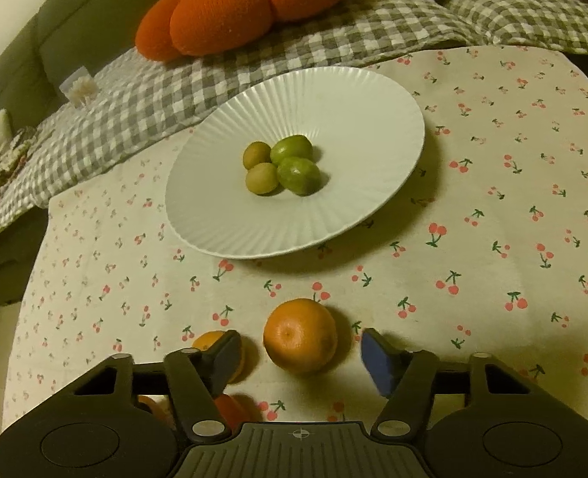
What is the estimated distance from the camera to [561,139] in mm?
193

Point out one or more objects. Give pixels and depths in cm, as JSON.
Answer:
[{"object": "grey checked blanket", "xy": [302, 39], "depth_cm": 33.8}, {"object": "white ribbed plate", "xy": [302, 107], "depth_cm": 28.9}, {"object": "orange plush cushion", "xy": [226, 14], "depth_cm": 29.0}]

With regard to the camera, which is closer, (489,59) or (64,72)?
(489,59)

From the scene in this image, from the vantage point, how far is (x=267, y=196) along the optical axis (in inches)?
10.25

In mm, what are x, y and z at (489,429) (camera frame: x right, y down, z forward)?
(41, 39, 47)

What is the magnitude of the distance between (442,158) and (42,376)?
0.475m

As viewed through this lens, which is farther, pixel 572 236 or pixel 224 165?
pixel 224 165

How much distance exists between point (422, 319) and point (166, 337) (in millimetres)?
186

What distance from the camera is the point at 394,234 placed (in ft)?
0.674

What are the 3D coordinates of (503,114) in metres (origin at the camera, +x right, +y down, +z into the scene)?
(0.193, -0.120, 0.230)

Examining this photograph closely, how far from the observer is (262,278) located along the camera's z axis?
22.3 cm

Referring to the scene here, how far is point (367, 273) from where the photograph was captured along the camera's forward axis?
197mm

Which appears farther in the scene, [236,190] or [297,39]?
[297,39]

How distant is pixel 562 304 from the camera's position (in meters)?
0.138

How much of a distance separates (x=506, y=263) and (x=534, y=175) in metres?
0.086

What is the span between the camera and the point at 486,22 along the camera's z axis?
0.962 feet

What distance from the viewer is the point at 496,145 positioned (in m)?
0.215

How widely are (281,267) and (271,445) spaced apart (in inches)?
6.82
